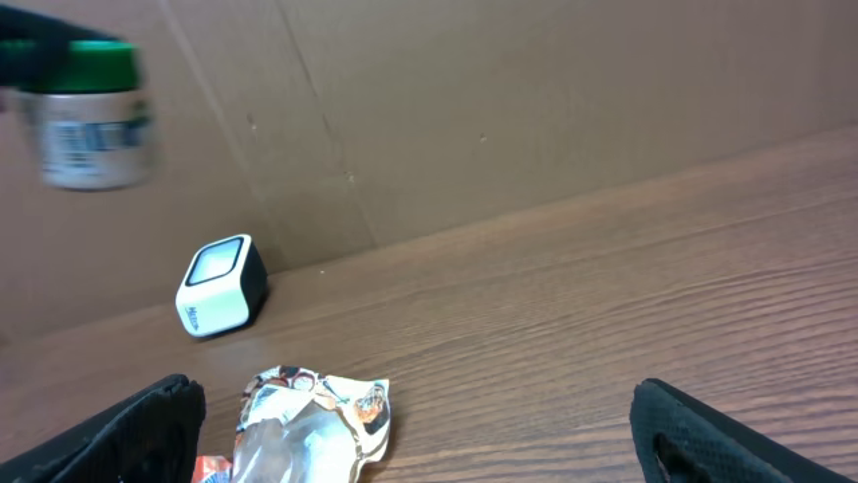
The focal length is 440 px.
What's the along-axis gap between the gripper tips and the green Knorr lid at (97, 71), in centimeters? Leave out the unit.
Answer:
18.6
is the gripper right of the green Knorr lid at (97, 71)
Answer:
Yes
